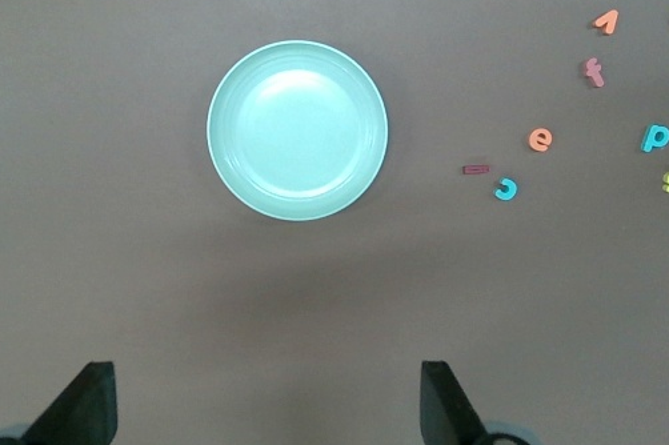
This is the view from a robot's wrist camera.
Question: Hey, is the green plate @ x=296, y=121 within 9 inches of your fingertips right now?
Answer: Nope.

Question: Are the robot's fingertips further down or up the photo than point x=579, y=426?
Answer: Up.

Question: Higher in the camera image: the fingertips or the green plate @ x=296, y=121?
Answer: The green plate @ x=296, y=121.

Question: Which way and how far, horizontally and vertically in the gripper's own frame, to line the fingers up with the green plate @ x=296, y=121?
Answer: Right by 0.1 inches, then up by 3.5 inches.

